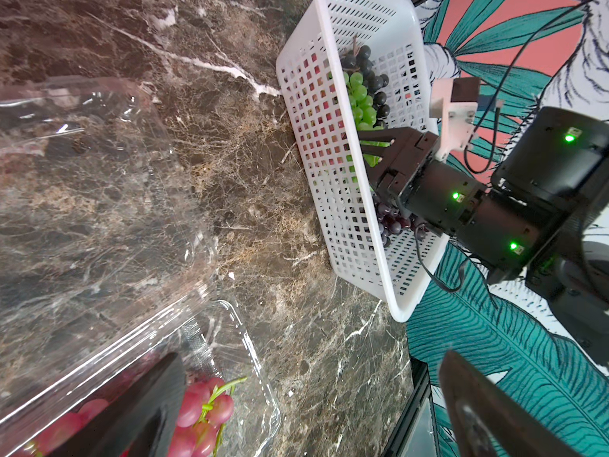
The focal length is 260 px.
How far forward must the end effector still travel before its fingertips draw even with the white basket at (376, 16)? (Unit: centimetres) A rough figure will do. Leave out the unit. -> 36
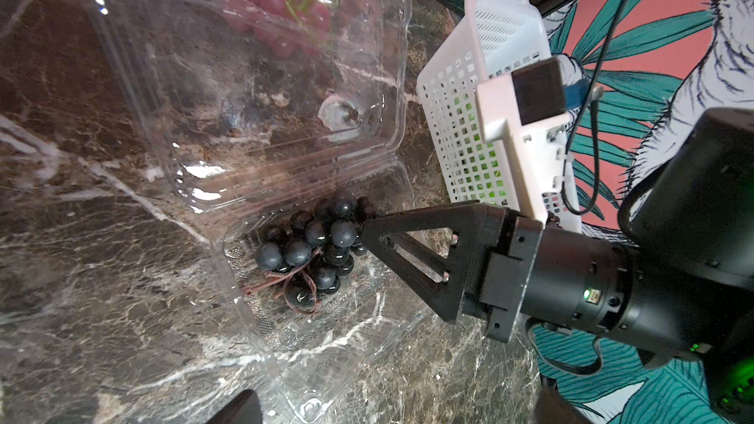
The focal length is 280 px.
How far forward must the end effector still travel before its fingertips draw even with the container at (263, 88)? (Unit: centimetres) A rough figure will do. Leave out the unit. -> 19
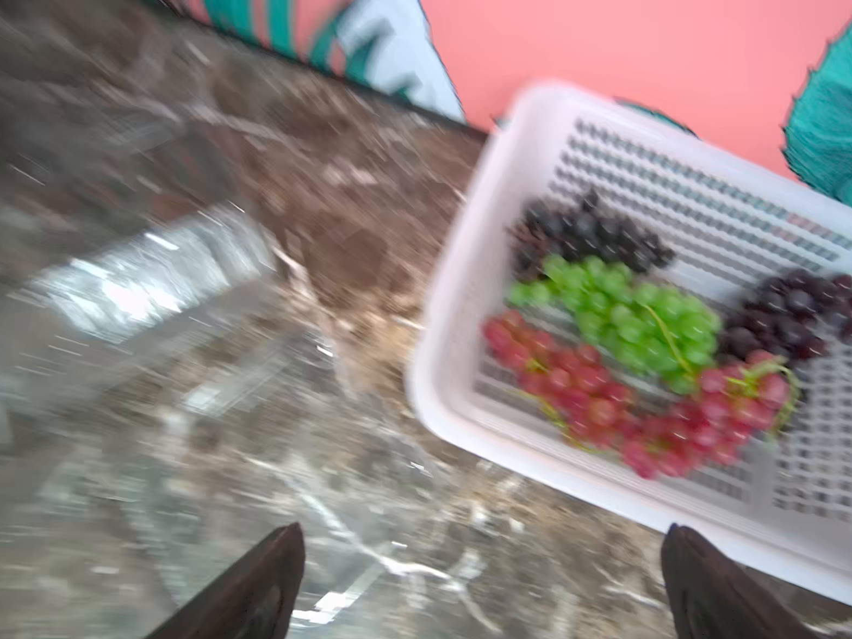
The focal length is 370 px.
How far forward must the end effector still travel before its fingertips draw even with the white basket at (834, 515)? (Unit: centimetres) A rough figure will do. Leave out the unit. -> 13
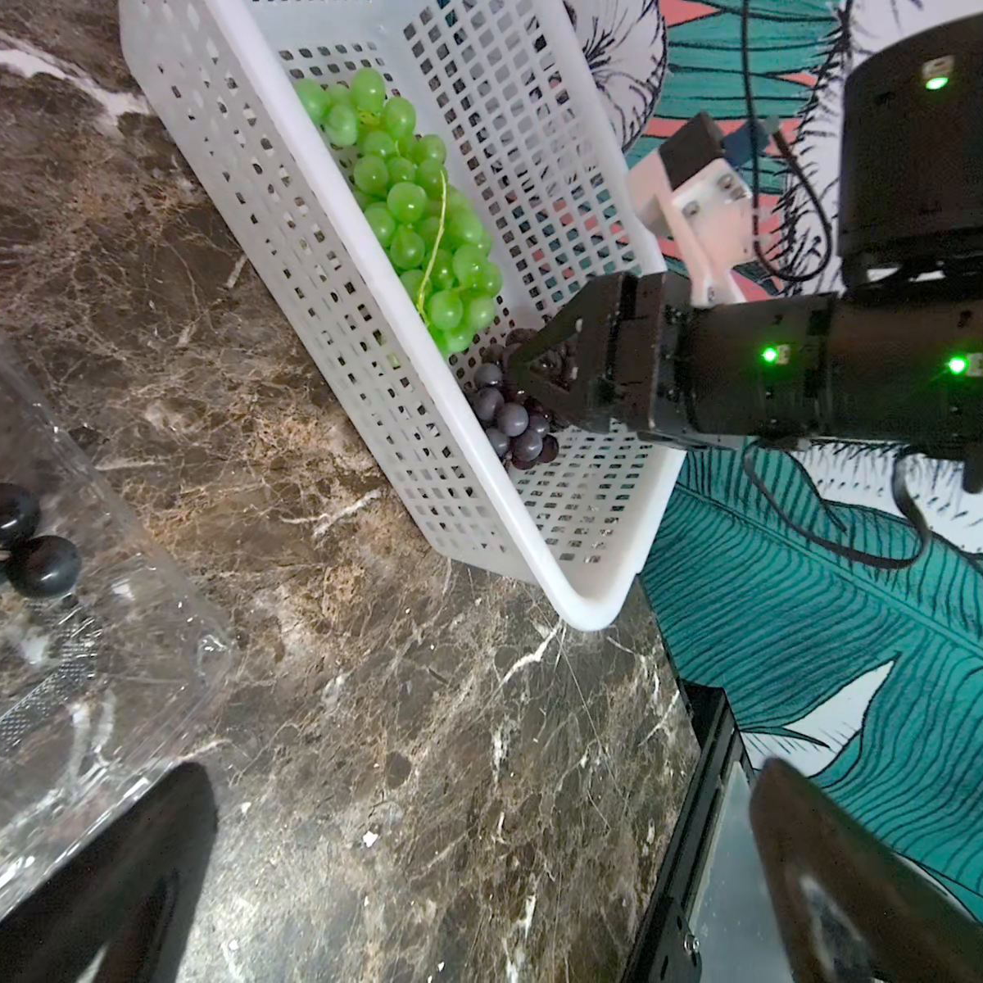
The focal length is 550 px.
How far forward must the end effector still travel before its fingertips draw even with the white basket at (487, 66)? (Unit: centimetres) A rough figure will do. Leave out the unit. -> 38
